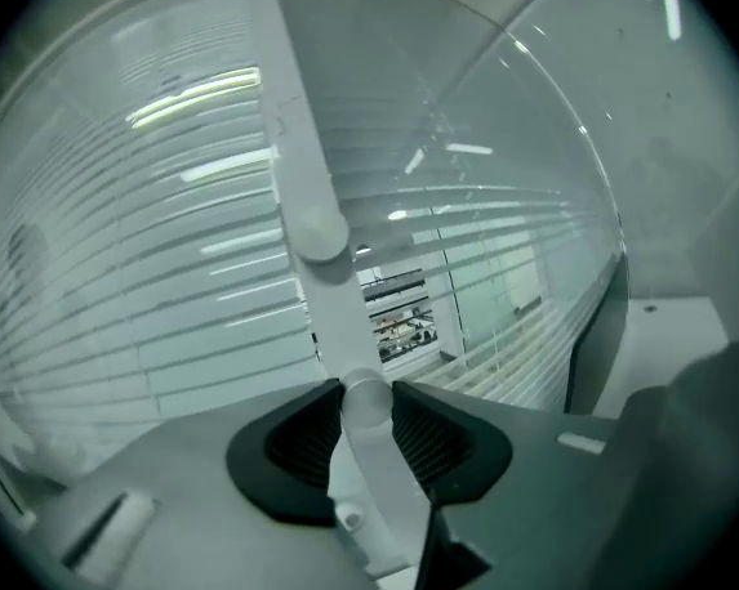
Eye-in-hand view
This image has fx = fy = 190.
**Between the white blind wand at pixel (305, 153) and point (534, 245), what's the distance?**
It comes to 29.0 centimetres.

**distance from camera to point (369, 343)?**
Around 11.6 centimetres.

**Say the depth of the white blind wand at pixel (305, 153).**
That's 10.3 centimetres.

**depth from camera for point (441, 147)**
Roughly 16.5 centimetres from the viewpoint.

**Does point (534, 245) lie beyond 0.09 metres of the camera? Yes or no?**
yes

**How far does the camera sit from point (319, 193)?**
Point (319, 193) sits about 10.5 centimetres away.

